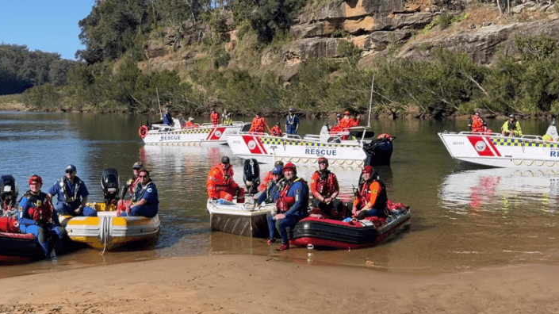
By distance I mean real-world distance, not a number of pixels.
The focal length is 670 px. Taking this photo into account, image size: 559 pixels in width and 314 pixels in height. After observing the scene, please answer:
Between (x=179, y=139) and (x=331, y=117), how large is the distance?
36470 millimetres

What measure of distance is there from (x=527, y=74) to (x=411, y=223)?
47.4 metres

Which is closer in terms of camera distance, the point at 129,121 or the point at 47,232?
the point at 47,232

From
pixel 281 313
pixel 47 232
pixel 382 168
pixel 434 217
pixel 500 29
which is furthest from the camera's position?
pixel 500 29

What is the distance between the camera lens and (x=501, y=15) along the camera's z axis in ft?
247

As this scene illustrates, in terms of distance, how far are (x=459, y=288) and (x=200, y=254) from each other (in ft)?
18.5

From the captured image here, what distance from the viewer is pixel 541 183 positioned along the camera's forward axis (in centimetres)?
2288

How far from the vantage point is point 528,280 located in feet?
34.5

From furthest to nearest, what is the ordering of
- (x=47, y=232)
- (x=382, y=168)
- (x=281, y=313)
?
(x=382, y=168) → (x=47, y=232) → (x=281, y=313)

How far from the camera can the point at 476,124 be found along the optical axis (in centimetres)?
2773

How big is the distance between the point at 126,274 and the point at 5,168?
20.5 m

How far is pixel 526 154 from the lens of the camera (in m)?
26.1

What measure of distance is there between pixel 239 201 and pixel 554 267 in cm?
721

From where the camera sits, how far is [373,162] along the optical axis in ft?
91.9

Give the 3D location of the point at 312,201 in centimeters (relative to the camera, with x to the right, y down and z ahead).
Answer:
(74, 97, 1495)

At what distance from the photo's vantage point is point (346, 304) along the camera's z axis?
9.35m

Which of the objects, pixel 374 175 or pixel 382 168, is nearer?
pixel 374 175

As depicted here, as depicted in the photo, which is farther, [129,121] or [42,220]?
[129,121]

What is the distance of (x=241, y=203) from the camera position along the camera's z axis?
15258 millimetres

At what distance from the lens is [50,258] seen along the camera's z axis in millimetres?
13492

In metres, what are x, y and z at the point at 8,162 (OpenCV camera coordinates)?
(-12.62, 0.27, 32.09)

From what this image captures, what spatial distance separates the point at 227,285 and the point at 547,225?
9113 mm

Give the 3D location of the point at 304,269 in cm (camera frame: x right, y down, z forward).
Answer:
(44, 195, 1169)
